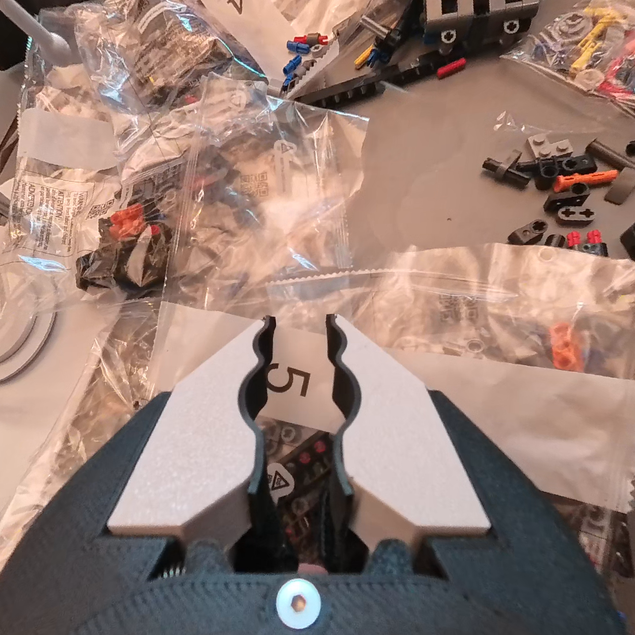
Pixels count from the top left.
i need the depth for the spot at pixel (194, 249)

21cm

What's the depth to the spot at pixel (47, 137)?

24cm

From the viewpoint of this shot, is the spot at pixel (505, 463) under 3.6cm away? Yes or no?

No

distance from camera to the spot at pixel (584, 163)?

18cm

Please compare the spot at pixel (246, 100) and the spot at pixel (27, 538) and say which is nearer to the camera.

The spot at pixel (27, 538)

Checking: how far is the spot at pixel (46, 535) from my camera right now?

6cm

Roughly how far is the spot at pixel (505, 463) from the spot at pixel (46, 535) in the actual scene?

9cm

